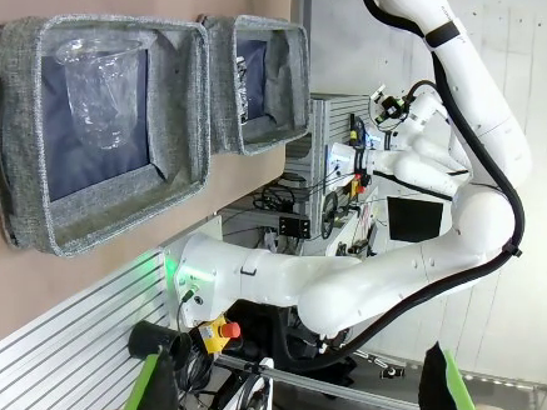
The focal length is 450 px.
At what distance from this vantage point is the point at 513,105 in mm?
3057

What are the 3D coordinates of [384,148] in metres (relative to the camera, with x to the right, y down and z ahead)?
(0.606, -0.316, 2.421)

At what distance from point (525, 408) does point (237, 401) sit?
3.32 metres

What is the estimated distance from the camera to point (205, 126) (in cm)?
60.2

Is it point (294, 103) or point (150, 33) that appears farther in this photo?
point (294, 103)

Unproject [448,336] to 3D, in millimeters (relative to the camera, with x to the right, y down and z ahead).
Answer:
(1532, 1129, 3639)

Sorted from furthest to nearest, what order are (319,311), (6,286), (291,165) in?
1. (291,165)
2. (319,311)
3. (6,286)

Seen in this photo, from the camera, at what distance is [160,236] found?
667 mm

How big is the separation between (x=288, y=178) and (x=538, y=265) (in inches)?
94.76

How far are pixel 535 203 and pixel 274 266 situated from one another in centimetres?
301.7

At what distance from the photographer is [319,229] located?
2087 millimetres

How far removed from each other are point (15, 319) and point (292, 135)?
1.987 feet

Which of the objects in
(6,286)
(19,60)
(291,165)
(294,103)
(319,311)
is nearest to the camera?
(19,60)

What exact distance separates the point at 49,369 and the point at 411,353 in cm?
370.1

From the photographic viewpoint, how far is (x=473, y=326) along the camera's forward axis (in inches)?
139.17

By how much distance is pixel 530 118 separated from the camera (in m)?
3.02

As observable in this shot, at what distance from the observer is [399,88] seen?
3.37 meters

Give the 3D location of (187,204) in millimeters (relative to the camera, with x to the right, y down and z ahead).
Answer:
(-138, -2, 720)

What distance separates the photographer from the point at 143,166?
0.59 meters

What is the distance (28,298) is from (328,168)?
162.7 cm

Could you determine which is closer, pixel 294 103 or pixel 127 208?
pixel 127 208

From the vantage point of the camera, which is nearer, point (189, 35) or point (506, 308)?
point (189, 35)

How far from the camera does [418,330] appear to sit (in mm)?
3737
